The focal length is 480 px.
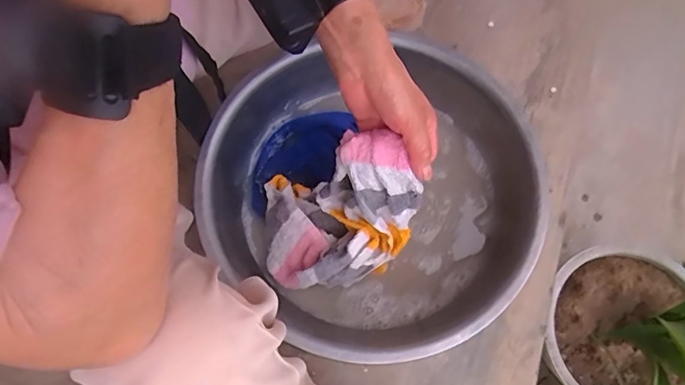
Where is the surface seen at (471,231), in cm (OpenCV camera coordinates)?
(15.4, 4.7, 57.5)

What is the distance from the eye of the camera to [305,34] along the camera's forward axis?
1.235ft

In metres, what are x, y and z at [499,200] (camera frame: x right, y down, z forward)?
(0.178, 0.009, 0.545)

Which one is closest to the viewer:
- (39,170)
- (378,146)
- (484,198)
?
(39,170)

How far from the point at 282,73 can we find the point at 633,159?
78.0 centimetres

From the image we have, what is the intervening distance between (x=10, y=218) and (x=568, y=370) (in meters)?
0.751

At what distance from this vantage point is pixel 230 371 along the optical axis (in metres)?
0.265

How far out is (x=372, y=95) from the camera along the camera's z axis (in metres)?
0.391

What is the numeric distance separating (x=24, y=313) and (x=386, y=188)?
292 millimetres

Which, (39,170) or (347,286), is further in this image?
(347,286)

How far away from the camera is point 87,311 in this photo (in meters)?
0.195

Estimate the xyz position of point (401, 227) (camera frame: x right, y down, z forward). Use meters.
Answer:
(0.059, 0.035, 0.475)

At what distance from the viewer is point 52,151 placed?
172mm

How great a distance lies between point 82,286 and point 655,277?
83.6 cm

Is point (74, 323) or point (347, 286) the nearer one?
point (74, 323)

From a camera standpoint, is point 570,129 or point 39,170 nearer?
point 39,170

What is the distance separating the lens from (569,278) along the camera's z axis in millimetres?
758

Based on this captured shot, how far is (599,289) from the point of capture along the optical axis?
30.07 inches

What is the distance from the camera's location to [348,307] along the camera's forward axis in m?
0.535

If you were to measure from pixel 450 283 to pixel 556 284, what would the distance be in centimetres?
27.8

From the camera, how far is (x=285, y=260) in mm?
523

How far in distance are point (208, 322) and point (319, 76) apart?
387 mm

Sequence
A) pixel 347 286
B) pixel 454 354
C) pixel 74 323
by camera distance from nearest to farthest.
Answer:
pixel 74 323, pixel 347 286, pixel 454 354
